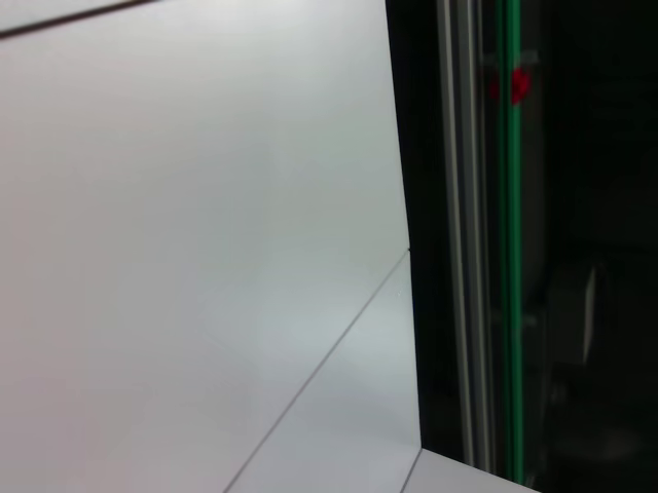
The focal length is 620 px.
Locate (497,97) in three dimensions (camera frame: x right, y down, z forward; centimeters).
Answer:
(53.6, -46.9, 193.4)

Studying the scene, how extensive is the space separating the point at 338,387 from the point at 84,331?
1.355ft

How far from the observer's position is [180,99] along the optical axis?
0.436 m

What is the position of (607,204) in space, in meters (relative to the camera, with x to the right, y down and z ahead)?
(1.103, -0.173, 2.449)

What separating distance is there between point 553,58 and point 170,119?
2.146 m

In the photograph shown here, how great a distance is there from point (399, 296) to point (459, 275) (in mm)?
1432

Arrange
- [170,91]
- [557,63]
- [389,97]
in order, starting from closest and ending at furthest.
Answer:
[170,91]
[389,97]
[557,63]

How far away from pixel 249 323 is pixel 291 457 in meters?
0.182

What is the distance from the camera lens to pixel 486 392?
266.7 centimetres

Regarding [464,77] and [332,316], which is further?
[464,77]

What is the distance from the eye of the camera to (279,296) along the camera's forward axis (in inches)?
23.13

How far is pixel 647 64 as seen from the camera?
219.2 cm

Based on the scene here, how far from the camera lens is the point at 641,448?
9.645 ft

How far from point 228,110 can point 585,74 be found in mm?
2085

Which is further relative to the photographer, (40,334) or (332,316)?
(332,316)

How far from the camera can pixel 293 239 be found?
23.72 inches

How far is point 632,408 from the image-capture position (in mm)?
2855

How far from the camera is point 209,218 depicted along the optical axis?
0.478 meters

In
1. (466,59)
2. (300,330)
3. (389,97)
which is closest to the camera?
(300,330)

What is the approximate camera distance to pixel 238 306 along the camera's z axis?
0.525 m

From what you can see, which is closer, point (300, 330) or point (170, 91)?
point (170, 91)

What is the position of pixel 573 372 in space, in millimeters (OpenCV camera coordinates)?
(1149, 564, 2894)

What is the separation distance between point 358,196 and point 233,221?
0.259 m
